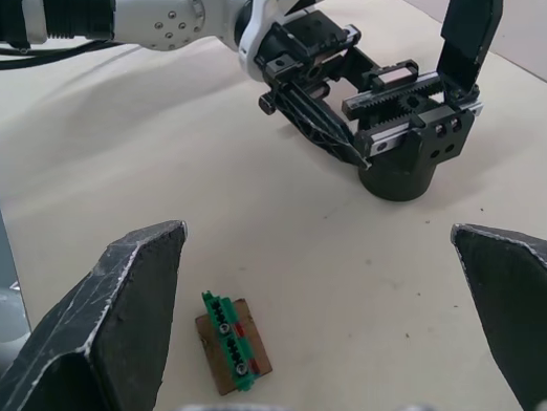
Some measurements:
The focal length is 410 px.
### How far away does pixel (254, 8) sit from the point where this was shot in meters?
The camera is 0.243m from pixel (254, 8).

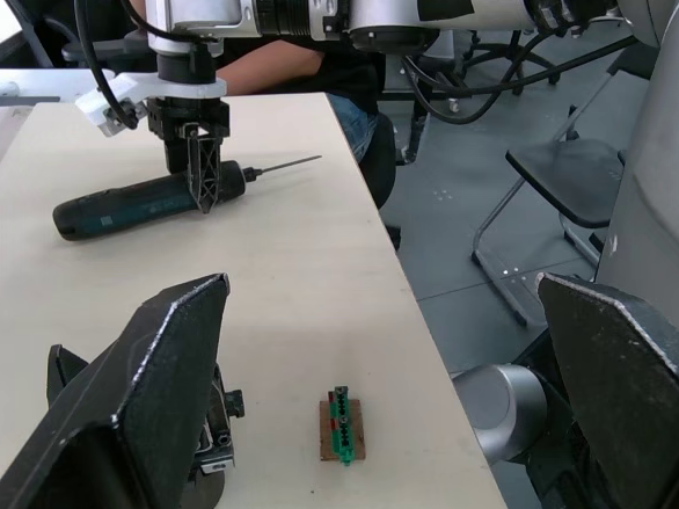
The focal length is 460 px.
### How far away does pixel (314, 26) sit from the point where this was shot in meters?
The camera is 0.338m from pixel (314, 26).

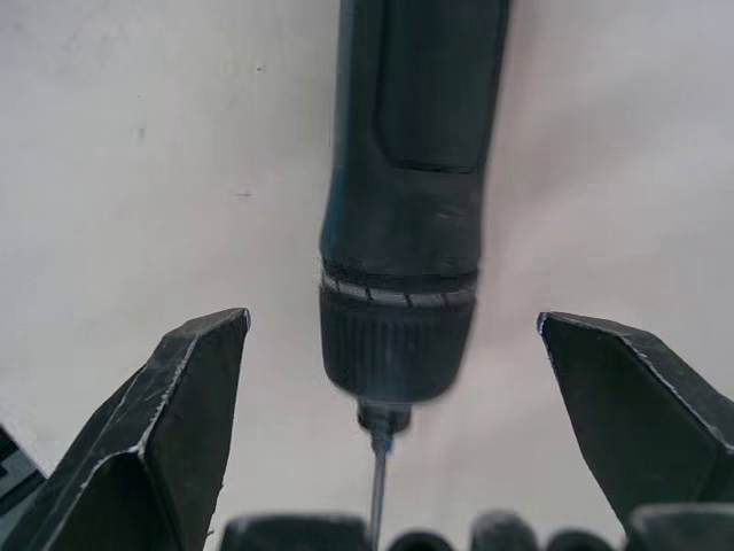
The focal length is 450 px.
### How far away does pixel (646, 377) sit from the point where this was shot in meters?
The camera is 0.071m from pixel (646, 377).

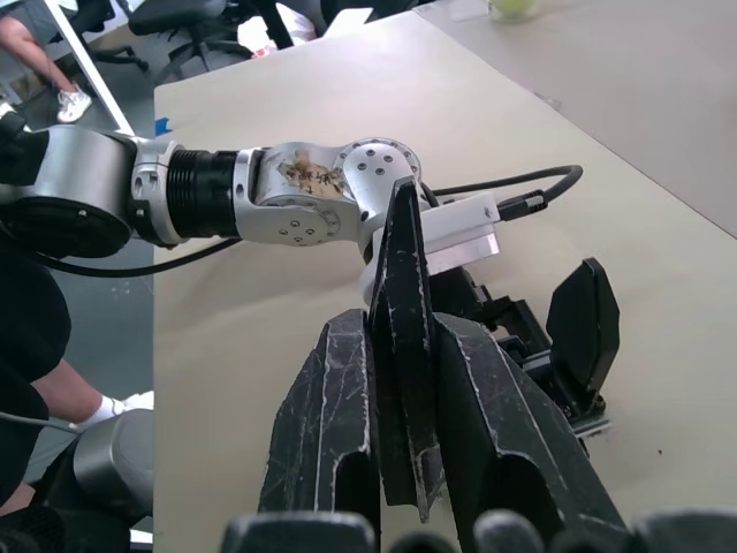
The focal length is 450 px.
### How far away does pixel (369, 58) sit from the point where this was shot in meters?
The camera is 0.593m from pixel (369, 58).

